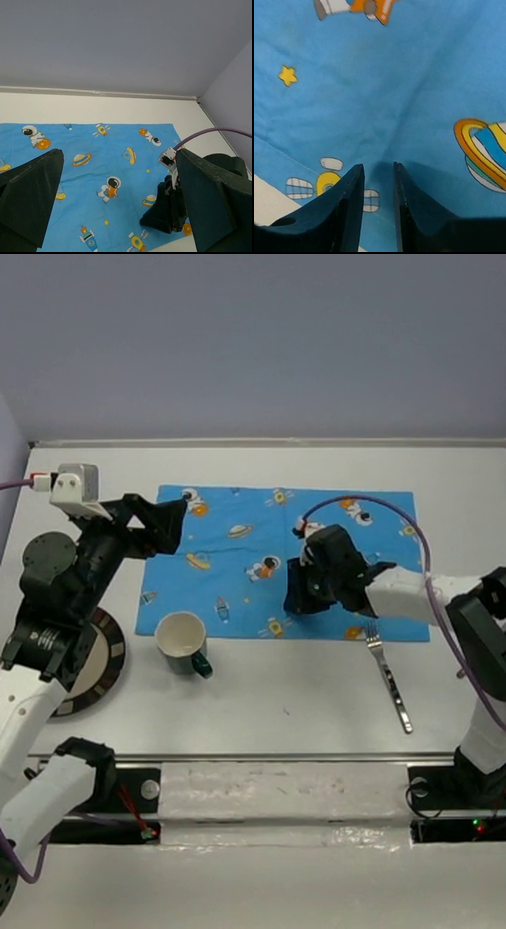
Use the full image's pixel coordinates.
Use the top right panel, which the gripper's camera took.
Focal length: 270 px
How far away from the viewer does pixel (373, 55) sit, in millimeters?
150mm
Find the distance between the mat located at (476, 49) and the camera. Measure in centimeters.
13.0cm
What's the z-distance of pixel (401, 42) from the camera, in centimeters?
14.3cm
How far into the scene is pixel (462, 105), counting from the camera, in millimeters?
137mm
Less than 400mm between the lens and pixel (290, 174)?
Yes
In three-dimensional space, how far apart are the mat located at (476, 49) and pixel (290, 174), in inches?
5.5in
